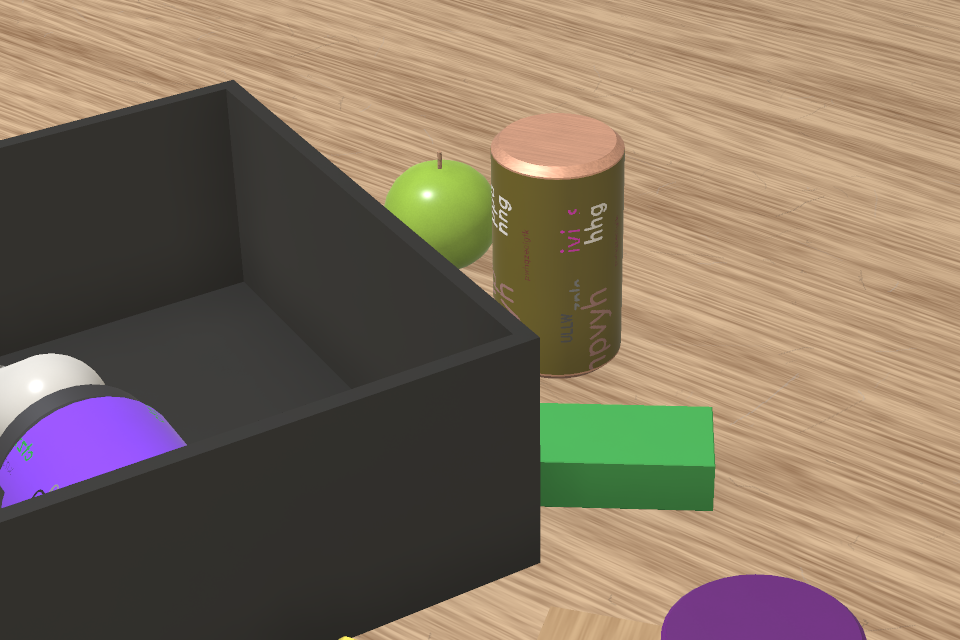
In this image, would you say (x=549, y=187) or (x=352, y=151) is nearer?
(x=549, y=187)

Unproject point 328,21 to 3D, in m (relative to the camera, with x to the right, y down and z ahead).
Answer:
(-0.106, -0.209, 1.438)

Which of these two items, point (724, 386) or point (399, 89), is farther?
point (399, 89)

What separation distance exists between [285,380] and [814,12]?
0.567 m

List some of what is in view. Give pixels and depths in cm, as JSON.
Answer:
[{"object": "can", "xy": [560, 236], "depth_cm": 100.1}]

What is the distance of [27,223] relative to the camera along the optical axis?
104.5cm

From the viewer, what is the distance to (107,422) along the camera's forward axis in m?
0.865

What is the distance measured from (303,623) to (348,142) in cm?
47.9

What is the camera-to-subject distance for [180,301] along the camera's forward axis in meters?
1.115

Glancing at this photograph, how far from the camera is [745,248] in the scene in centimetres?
115.9

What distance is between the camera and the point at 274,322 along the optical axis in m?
1.095

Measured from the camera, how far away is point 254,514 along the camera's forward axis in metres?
0.822

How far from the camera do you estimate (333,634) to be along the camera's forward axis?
2.872 feet

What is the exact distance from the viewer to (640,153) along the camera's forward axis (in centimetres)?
125.9

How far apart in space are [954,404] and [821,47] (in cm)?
42.7

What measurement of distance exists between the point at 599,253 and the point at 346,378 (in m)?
0.144

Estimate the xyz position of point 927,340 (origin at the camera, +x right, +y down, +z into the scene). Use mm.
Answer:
(234, 11, 1074)

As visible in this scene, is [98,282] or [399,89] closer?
[98,282]
